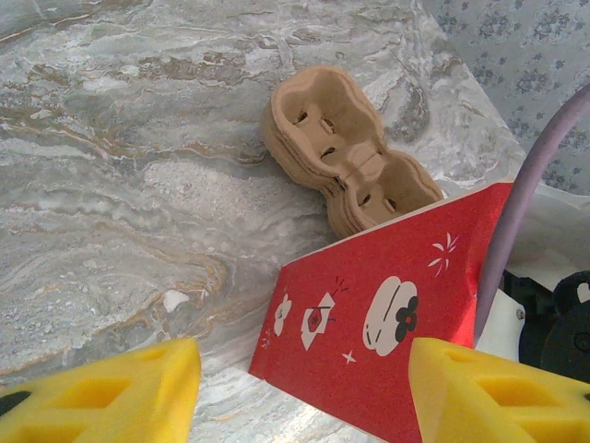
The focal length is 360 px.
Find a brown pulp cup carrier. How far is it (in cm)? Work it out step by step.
Position in the image: (324, 136)
Opposite edges: (305, 185), (381, 125)
Size in the image = sqrt((381 - 305)**2 + (185 - 125)**2) = 97 px
Real size ~ 10.0 cm
Depth = focal length * real size / size in the image = 360 * 10.0 / 97 = 37.1 cm
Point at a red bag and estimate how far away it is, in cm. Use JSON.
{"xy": [351, 304], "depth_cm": 21.7}
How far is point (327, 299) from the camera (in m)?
0.247
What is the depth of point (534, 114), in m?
0.633
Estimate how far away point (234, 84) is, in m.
0.410
